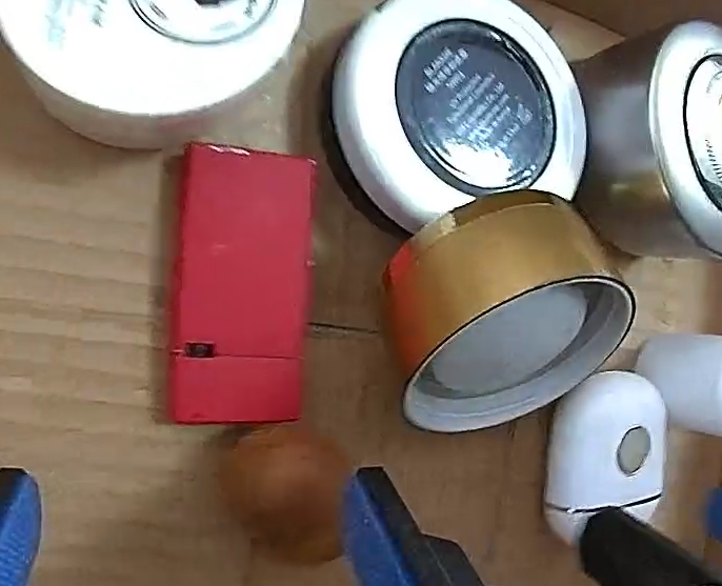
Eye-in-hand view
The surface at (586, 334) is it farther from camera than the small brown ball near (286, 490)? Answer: Yep.
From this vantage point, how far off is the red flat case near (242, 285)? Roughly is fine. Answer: 154 mm.
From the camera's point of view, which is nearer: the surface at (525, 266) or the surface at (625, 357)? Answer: The surface at (525, 266).
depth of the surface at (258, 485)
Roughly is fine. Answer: 147 mm.
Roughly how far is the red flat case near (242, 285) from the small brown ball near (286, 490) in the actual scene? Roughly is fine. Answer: 50 mm.
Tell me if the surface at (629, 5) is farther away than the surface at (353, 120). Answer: Yep.
